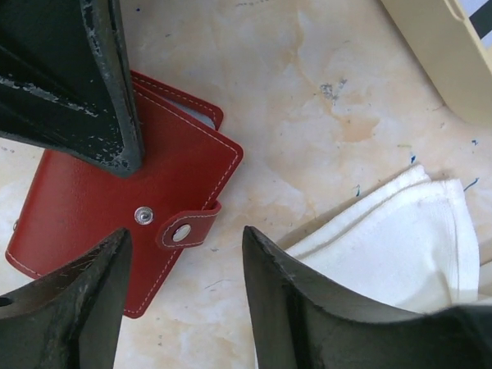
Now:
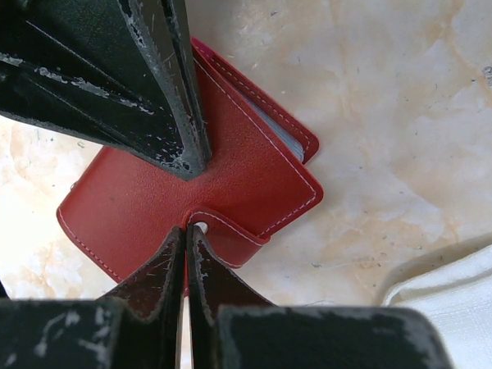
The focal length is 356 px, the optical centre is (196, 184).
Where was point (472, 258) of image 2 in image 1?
[326, 227]
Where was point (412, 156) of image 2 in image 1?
[279, 152]
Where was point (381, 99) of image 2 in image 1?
[255, 107]
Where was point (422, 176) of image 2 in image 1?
[288, 167]
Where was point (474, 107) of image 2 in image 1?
[317, 113]
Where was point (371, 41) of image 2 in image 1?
[244, 62]
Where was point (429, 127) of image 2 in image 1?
[289, 129]
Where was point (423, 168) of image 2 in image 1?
[288, 161]
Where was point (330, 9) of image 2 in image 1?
[212, 35]
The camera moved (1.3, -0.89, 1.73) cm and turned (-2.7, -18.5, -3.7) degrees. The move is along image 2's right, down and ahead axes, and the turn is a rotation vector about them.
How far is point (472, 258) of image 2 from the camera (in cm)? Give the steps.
Same point in image 1: (326, 227)
Lens distortion: too large to triangulate
Estimated depth ≈ 14.1 cm
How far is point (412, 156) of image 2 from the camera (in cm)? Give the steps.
Same point in image 1: (279, 152)
Lens distortion: small
Corrected for the turn = (279, 152) rotated by (2.7, 18.5, 3.7) degrees = (419, 139)
Parallax in y = 139 - 156 = -17 px
Pixels from centre = 139 - 184 = -45 px
Depth = (focal length × move down - pixels from centre × move ahead) / parallax = (356 × (-0.89) - (-45) × 1.73) / (-17) = (-316.84 - (-77.85)) / (-17) = -238.99 / (-17) = 14.1 cm
